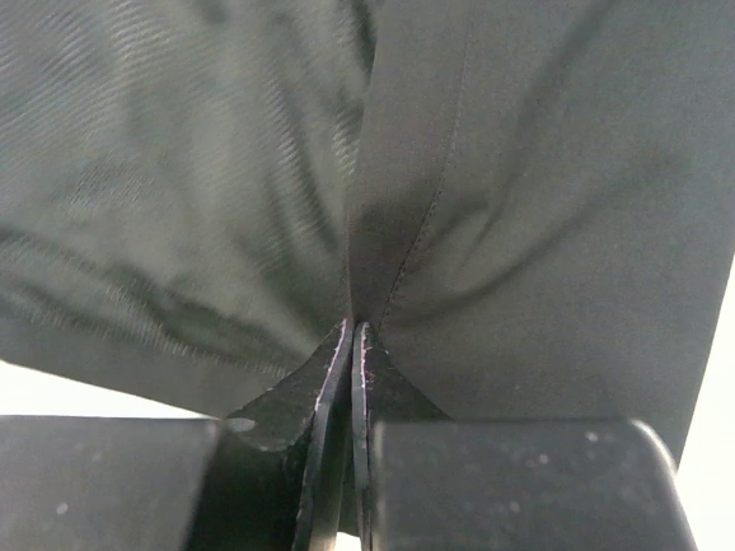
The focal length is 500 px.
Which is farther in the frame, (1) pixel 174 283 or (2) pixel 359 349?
(1) pixel 174 283

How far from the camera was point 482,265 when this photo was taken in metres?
0.186

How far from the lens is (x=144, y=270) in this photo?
0.208 metres

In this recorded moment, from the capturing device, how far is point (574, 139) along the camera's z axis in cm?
17.9

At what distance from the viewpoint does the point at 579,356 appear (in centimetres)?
18.6

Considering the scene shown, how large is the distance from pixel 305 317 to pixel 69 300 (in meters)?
0.105

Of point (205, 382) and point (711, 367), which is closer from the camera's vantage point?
point (711, 367)

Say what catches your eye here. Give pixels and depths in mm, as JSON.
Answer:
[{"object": "jacket", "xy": [502, 158], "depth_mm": 178}]

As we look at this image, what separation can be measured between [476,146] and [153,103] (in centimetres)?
12.7

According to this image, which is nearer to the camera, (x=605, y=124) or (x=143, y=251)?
(x=605, y=124)

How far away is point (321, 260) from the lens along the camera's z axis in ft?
0.660

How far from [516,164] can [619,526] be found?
0.164 m

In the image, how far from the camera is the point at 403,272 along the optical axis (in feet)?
0.616

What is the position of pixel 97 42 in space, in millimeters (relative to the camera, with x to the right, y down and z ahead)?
(-105, -90, 193)

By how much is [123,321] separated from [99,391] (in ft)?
0.129

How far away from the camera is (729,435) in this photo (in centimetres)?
18.5

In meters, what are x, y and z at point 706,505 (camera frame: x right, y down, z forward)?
(0.131, 0.089, 0.187)

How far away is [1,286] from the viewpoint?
0.707 feet
